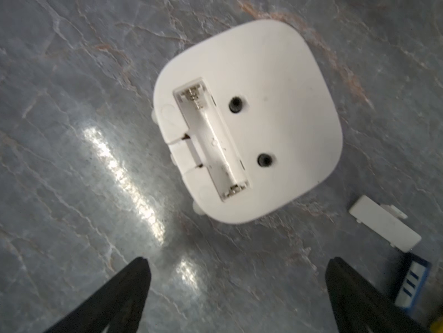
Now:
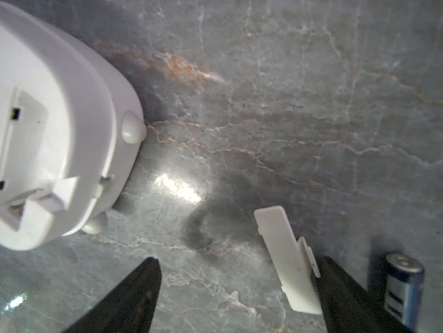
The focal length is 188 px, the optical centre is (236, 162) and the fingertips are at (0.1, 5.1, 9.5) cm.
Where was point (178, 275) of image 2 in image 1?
[271, 217]
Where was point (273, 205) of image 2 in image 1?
[365, 195]
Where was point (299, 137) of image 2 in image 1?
[395, 164]
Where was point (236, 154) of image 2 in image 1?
[359, 153]
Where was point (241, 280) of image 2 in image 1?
[319, 239]
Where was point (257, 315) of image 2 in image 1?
[316, 272]
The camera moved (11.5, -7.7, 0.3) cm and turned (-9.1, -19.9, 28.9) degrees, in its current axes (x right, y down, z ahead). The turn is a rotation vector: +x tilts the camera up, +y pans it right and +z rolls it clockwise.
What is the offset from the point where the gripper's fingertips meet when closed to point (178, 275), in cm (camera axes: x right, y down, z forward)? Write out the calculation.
Same point in image 1: (271, 217)
Lens distortion: small
Corrected for the turn = (271, 217) rotated by (9.1, 19.9, -28.9) degrees = (361, 149)
Shift in x = 361 - 178 = 183 px
Pixels from centre = 361 - 236 = 125 px
Depth = (focal length × move right - pixels from centre × move ahead) / shift = (188 × 11.5 - 125 × 0.3) / 183 = (2162 - 37.5) / 183 = 2124.5 / 183 = 11.6 cm
Right of the camera ≈ -3.6 cm
Down from the camera ≈ 6.5 cm
From the fingertips = (right, down, depth) - fingertips = (-3.6, 6.5, 11.6) - (0.1, 5.1, 9.5) = (-3.7, 1.4, 2.1) cm
Would closing now pinch that exact spot? no
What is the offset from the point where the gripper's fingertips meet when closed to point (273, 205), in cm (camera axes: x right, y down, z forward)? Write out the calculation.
Same point in image 1: (365, 195)
Lens distortion: small
Corrected for the turn = (365, 195) rotated by (9.1, 19.9, -28.9) degrees = (490, 57)
Shift in x = 490 - 273 = 217 px
Pixels from centre = 490 - 236 = 254 px
Depth = (focal length × move right - pixels from centre × move ahead) / shift = (188 × 11.5 - 254 × 0.3) / 217 = (2162 - 76.2) / 217 = 2085.8 / 217 = 9.6 cm
Right of the camera ≈ 1.9 cm
Down from the camera ≈ 2.0 cm
From the fingertips = (right, down, depth) - fingertips = (1.9, 2.0, 9.6) - (0.1, 5.1, 9.5) = (1.8, -3.1, 0.1) cm
Would closing now pinch that exact spot? no
